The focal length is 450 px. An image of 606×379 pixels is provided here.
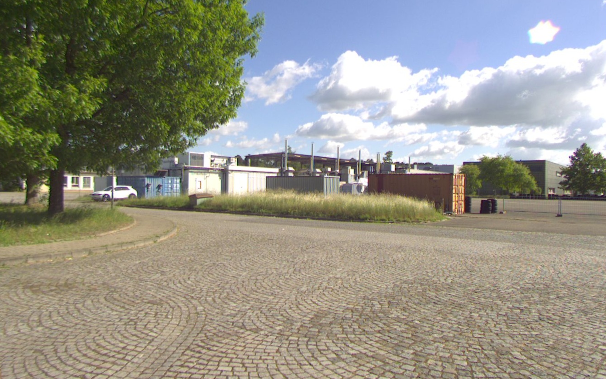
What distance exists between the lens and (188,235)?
46.0ft

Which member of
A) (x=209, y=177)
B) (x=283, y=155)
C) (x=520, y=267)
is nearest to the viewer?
(x=520, y=267)

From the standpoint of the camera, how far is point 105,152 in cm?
1401

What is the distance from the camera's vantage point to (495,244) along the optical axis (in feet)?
41.6

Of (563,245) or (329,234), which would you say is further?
(329,234)

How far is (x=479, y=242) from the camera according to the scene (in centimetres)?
1318

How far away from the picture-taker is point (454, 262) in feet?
30.9

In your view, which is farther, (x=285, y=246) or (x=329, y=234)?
(x=329, y=234)

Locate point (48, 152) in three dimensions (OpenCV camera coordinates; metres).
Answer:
(-7.15, -1.01, 12.28)

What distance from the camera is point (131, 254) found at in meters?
9.86

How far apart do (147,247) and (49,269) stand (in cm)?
334

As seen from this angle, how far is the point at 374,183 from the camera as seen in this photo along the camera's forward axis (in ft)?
106

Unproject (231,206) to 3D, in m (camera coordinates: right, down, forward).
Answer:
(-4.83, 1.11, 30.34)

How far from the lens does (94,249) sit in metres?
10.2

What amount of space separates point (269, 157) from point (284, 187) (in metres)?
38.1

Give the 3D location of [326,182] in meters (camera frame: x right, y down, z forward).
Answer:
(1.79, -0.50, 35.28)

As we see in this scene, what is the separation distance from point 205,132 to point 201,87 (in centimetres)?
268

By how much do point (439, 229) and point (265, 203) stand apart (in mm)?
13477

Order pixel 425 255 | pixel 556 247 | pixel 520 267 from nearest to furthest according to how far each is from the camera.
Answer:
pixel 520 267, pixel 425 255, pixel 556 247

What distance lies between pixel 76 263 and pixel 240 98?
836 centimetres

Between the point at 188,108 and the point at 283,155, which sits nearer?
the point at 188,108

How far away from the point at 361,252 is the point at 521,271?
3.42 meters

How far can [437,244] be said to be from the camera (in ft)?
41.8
